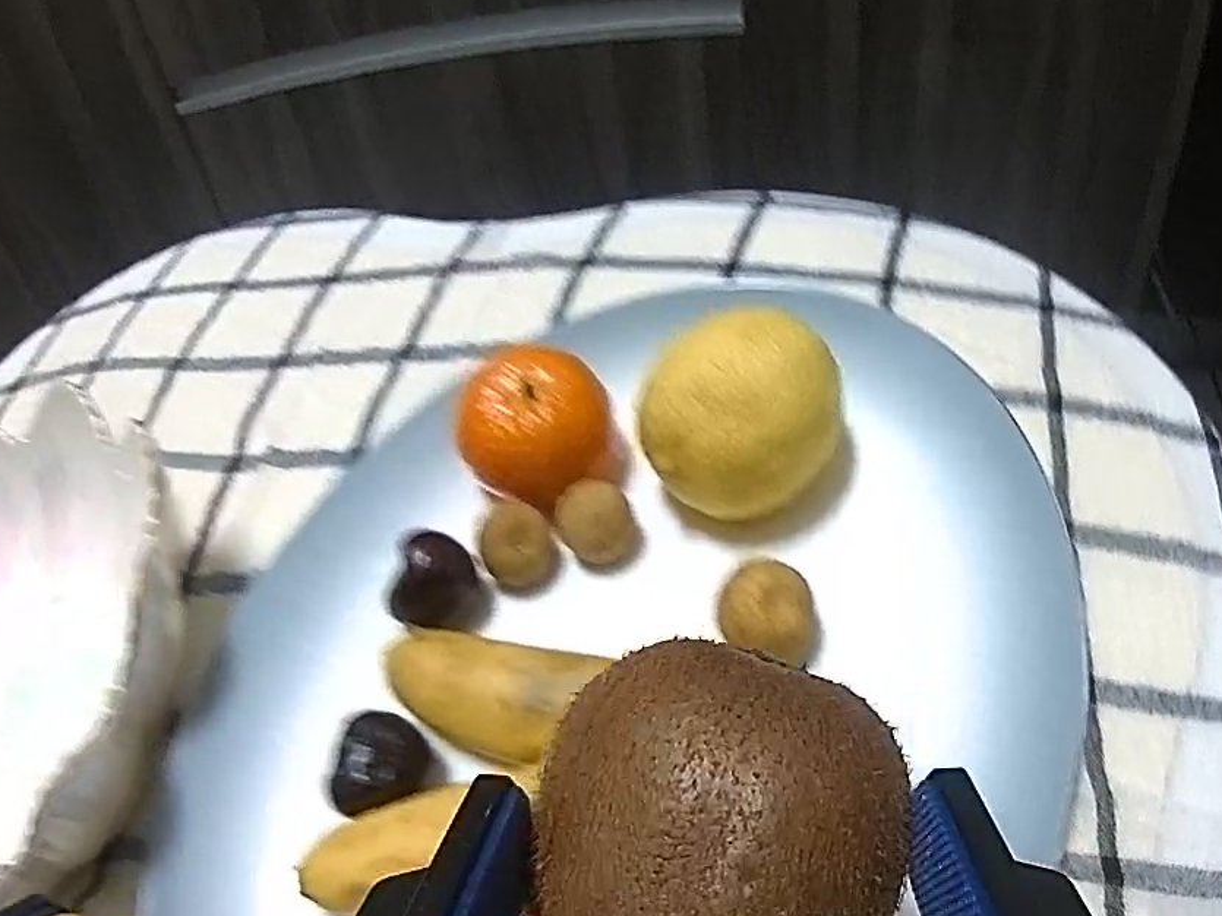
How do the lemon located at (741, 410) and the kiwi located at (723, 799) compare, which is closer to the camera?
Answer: kiwi
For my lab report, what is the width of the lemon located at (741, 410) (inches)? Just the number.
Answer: 2.3
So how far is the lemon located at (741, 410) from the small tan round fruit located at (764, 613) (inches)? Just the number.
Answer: 2.1
